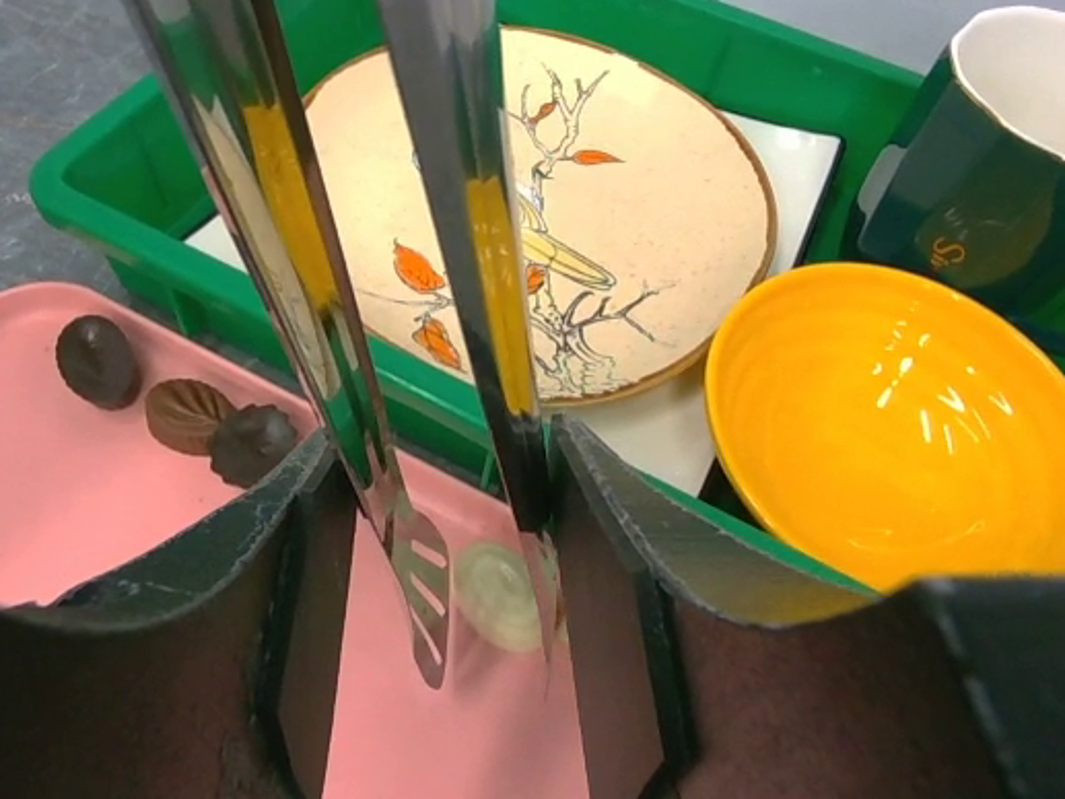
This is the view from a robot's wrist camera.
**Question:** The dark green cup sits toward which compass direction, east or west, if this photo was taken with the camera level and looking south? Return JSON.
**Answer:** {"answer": "west"}

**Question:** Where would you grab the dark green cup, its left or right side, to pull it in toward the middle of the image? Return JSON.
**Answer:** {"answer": "left"}

